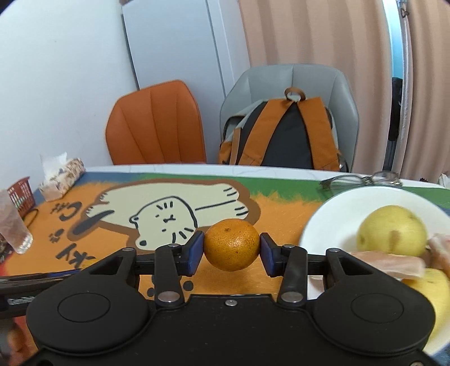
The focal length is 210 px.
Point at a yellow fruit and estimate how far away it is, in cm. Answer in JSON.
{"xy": [232, 240], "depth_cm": 12.2}
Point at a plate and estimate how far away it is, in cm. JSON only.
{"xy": [333, 225], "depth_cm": 19.7}
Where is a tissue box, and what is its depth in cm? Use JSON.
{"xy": [53, 188], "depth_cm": 39.4}
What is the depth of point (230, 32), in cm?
80.2
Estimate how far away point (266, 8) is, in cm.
92.5
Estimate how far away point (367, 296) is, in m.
0.049
